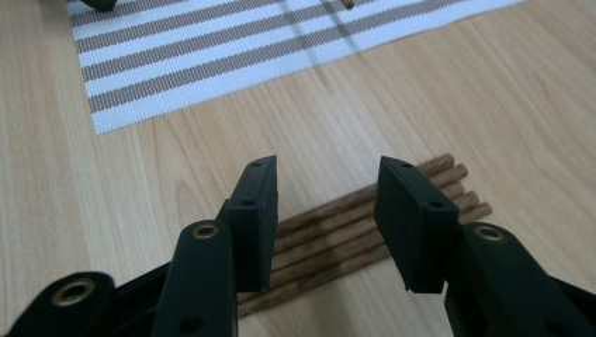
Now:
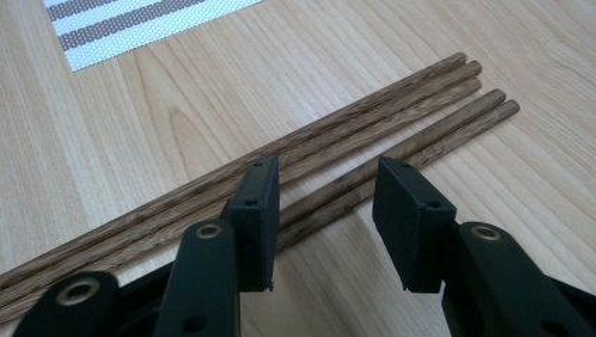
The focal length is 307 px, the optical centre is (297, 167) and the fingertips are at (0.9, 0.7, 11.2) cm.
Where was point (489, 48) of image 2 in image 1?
[480, 148]
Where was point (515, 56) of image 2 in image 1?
[502, 160]
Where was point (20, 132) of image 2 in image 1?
[45, 191]
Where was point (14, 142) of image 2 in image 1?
[39, 200]
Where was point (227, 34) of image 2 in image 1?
[237, 110]
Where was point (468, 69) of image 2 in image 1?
[455, 172]
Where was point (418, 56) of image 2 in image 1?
[411, 151]
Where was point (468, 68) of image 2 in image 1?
[455, 171]
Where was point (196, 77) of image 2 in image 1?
[204, 152]
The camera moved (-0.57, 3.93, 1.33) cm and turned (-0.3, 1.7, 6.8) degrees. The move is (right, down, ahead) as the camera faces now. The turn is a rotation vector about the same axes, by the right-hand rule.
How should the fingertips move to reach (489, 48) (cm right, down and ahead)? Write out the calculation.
Same point in image 1: (480, 148)
Lens distortion: small
Without the rotation = (480, 148) rotated by (0.3, -1.7, -6.8) degrees = (464, 126)
Shift in y = 126 - 48 = 78 px
Pixels from centre = 126 - 167 = -41 px
Depth = (focal length × move down - pixels from centre × move ahead) / shift = (307 × 3.93 - (-41) × 1.33) / 78 = (1206.51 - (-54.53)) / 78 = 1261.04 / 78 = 16.2 cm
Right of the camera ≈ 10.3 cm
Down from the camera ≈ -6.4 cm
Offset = (right, down, depth) - fingertips = (10.3, -6.4, 16.2) - (0.9, 0.7, 11.2) = (9.4, -7.1, 5.0) cm
Would the fingertips close on that exact spot? no
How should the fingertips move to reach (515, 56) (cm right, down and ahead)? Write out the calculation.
Same point in image 1: (502, 160)
Lens distortion: small
Without the rotation = (502, 160) rotated by (0.3, -1.7, -6.8) degrees = (487, 135)
Shift in y = 135 - 56 = 79 px
Pixels from centre = 135 - 167 = -32 px
Depth = (focal length × move down - pixels from centre × move ahead) / shift = (307 × 3.93 - (-32) × 1.33) / 79 = (1206.51 - (-42.56)) / 79 = 1249.07 / 79 = 15.8 cm
Right of the camera = (x - centre x) × depth / focal length = (515 - 297) × 15.8 / 307 = 11.2 cm
Down from the camera = (y - centre y) × depth / focal length = (56 - 167) × 15.8 / 307 = -5.7 cm
Offset = (right, down, depth) - fingertips = (11.2, -5.7, 15.8) - (0.9, 0.7, 11.2) = (10.3, -6.4, 4.6) cm
Would the fingertips close on that exact spot? no
